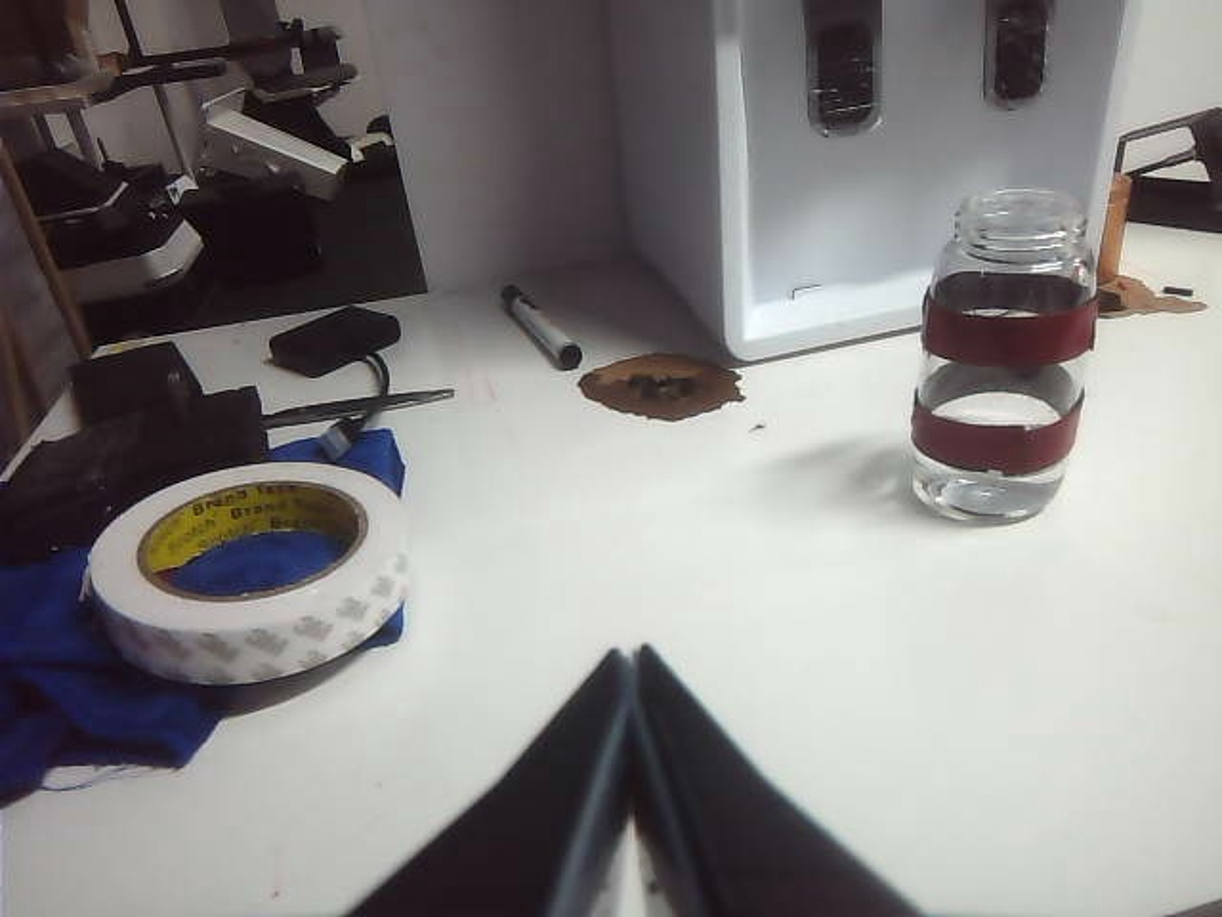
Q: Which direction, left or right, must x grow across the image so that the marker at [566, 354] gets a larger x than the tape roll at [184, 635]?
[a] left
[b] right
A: b
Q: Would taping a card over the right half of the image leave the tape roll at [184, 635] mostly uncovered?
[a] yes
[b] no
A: a
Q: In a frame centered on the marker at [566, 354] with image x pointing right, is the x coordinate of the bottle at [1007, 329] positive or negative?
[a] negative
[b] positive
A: b
